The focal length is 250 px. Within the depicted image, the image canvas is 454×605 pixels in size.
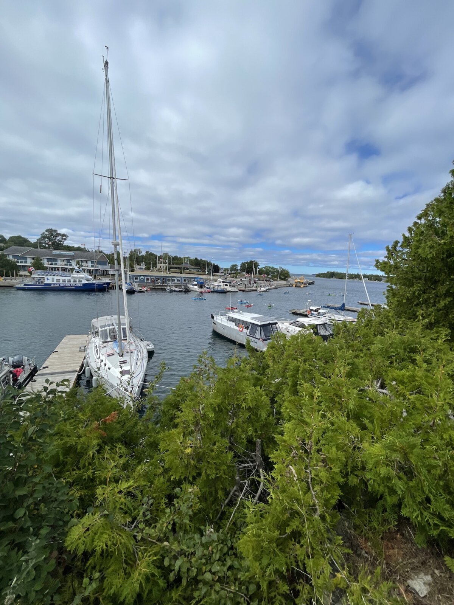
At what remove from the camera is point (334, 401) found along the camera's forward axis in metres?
2.86

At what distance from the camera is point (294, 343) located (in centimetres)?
487

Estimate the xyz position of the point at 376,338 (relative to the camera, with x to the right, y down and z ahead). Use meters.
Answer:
(2.88, 0.70, 4.78)

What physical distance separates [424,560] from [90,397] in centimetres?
390

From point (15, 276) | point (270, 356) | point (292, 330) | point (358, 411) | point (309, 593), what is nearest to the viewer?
point (309, 593)

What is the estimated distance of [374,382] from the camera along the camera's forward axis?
3.21 meters

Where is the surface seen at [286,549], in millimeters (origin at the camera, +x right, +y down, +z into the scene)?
(453, 1894, 1898)

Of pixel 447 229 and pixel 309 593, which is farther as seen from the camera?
pixel 447 229

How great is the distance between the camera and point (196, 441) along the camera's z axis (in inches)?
99.7

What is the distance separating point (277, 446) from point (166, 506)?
4.47ft

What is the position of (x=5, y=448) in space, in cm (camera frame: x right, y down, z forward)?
(-145, 95, 162)

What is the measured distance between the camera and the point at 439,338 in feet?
15.1

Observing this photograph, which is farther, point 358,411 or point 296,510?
point 358,411

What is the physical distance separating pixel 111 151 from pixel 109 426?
619 inches

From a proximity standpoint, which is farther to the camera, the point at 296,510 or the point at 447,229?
the point at 447,229

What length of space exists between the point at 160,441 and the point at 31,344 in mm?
27666

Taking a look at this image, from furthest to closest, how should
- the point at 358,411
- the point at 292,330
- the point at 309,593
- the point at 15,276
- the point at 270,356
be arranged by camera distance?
the point at 15,276 > the point at 292,330 > the point at 270,356 > the point at 358,411 > the point at 309,593

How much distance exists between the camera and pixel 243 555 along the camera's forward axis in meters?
1.89

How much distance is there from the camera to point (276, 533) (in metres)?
1.87

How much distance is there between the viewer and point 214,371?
3.52 meters

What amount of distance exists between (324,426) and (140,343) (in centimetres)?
1721

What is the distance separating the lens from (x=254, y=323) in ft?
68.5

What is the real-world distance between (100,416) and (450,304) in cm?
836
